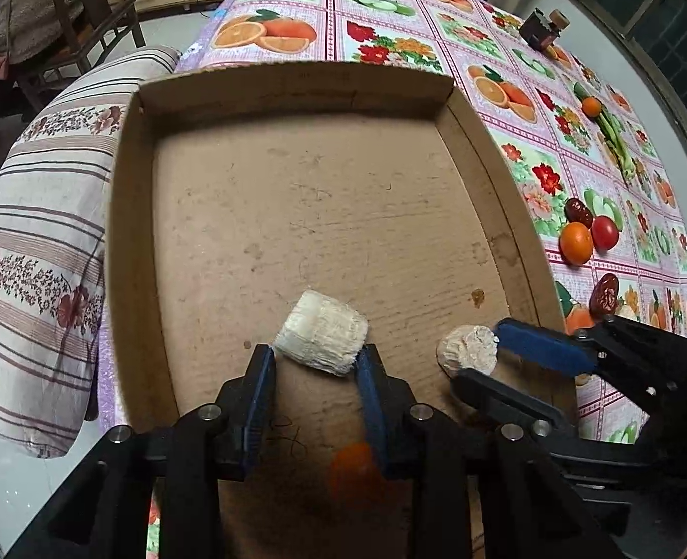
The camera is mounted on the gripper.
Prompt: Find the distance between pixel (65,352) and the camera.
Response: ~10.6 inches

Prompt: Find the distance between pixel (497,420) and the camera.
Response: ~4.1 inches

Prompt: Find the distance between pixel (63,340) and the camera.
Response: ~10.6 inches

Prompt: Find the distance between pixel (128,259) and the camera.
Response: ~4.2 inches

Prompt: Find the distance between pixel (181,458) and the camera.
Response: ~2.2 inches

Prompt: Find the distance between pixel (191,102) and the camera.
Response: ~5.3 inches

